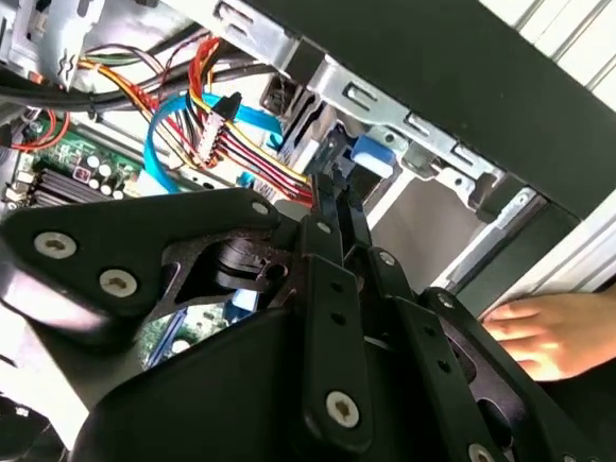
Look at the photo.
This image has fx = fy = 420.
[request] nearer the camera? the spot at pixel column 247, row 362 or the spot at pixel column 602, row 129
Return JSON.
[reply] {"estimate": "spot at pixel column 247, row 362"}
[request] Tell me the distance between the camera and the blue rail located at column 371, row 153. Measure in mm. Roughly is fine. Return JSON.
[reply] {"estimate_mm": 160}
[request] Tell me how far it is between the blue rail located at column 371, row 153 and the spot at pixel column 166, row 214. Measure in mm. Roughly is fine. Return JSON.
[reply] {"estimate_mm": 91}
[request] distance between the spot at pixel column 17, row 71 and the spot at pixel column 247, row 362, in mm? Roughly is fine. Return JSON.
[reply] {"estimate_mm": 251}
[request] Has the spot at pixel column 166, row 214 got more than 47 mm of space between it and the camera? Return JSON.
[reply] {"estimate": true}
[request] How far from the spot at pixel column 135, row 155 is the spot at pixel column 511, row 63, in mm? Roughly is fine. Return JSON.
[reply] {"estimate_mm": 265}
